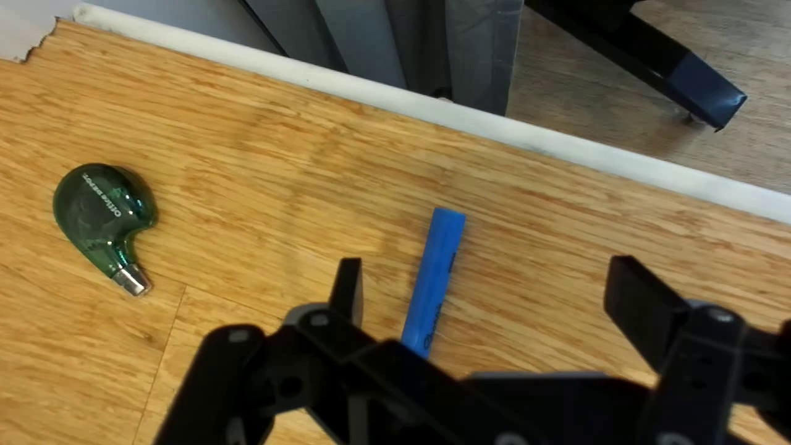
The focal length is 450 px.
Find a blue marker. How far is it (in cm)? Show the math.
Position in the image: (446, 229)
Endpoints: (417, 278), (447, 286)
Apparent size = sqrt((447 - 417)**2 + (286 - 278)**2) = 31 px
Real size ~ 1.7 cm
Depth = focal length * real size / apparent size = 450 * 1.7 / 31 = 24.7 cm
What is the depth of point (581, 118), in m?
0.965
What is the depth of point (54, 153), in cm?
29.5
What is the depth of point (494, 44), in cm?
52.8
